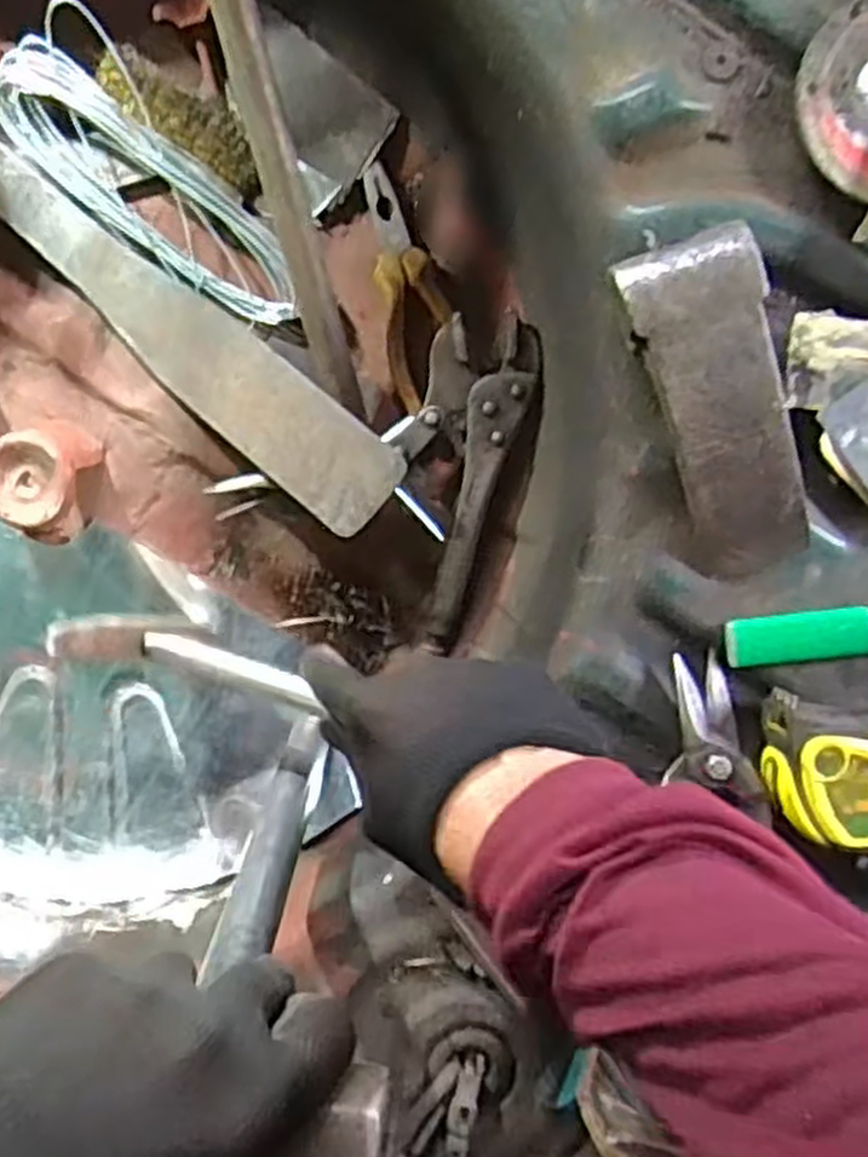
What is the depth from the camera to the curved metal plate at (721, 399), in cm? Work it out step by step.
Edge pixels: (680, 243), (771, 566)
Physical span across the line of sight ~ 15.3 cm
Span in the image = sqrt((771 - 680)**2 + (566 - 243)**2) = 336 px
Focal length ~ 940 px
Depth = focal length * physical span / span in the image = 940 * 15.3 / 336 = 42.8 cm
